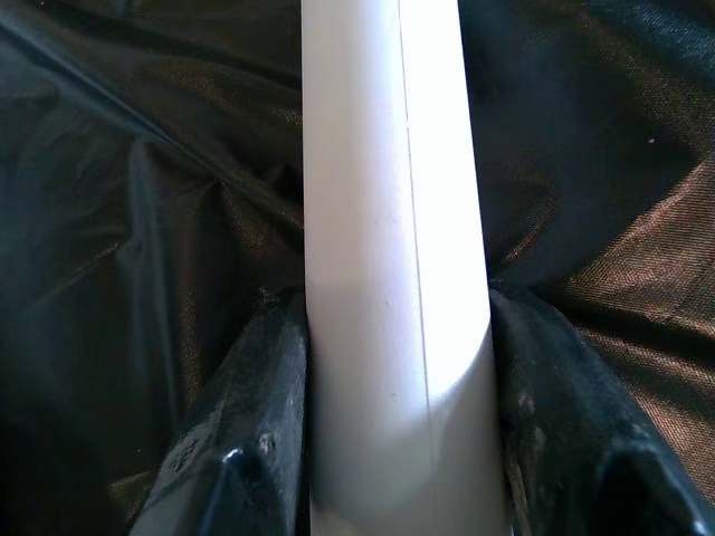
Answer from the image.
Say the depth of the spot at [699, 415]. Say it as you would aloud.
Three inches.

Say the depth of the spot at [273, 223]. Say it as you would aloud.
Four inches.

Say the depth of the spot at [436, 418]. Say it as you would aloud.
Three inches.

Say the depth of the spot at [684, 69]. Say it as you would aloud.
Four inches.

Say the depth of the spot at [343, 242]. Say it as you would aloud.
Three inches.

